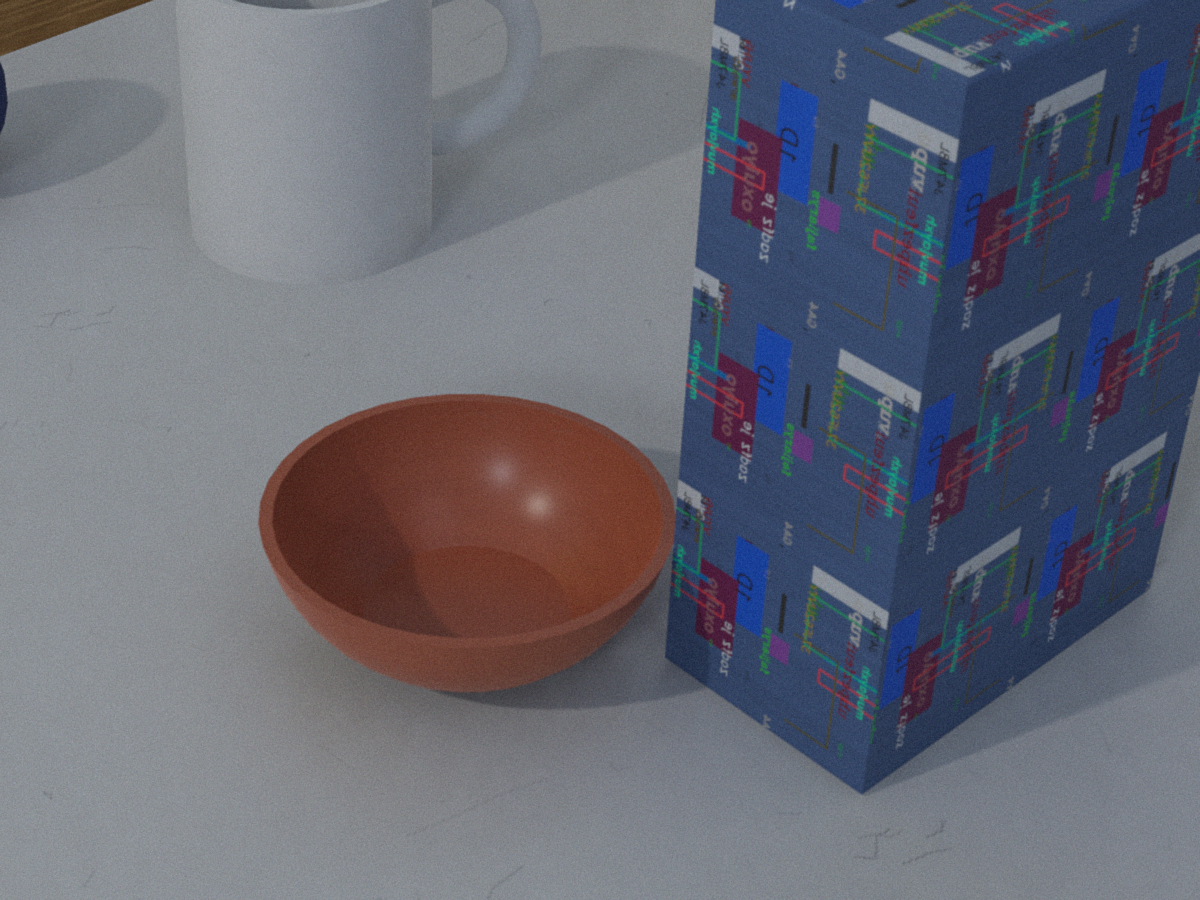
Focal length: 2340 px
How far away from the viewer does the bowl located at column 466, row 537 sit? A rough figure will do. 550 mm.
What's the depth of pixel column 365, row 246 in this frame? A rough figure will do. 646 mm.
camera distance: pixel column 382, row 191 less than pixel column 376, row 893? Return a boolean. False
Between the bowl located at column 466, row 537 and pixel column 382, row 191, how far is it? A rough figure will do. 131 mm.
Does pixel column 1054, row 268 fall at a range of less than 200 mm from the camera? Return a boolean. False
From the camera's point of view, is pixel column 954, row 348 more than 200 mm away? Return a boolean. True
